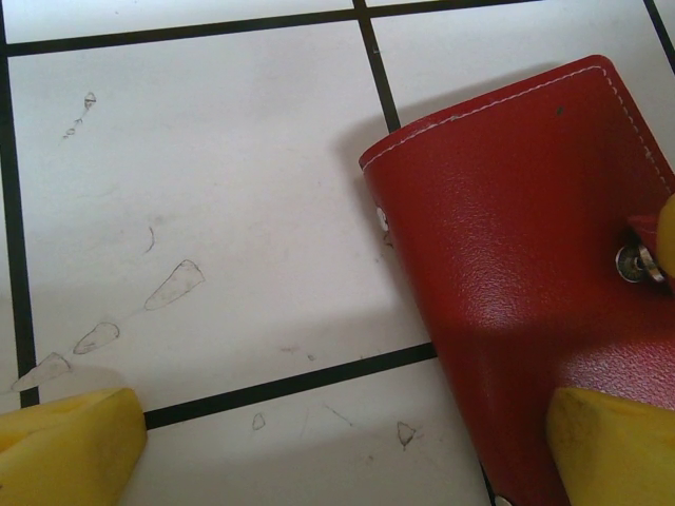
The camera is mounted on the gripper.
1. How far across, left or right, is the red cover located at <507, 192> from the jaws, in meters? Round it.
0.04 meters to the right
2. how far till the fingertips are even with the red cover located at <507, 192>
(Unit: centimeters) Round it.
3 centimeters
